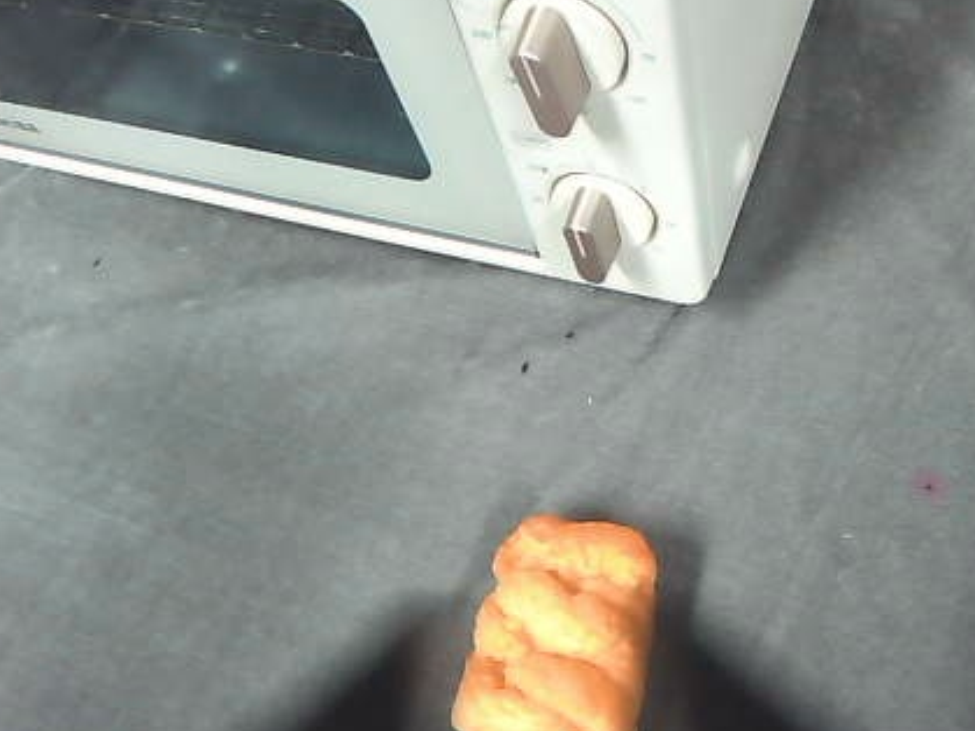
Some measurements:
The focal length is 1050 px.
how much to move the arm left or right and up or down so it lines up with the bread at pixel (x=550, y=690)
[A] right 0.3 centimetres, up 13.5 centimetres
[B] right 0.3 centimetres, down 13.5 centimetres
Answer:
[B] right 0.3 centimetres, down 13.5 centimetres
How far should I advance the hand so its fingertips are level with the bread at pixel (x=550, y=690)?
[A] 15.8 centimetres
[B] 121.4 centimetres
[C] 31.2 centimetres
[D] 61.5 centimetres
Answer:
[A] 15.8 centimetres
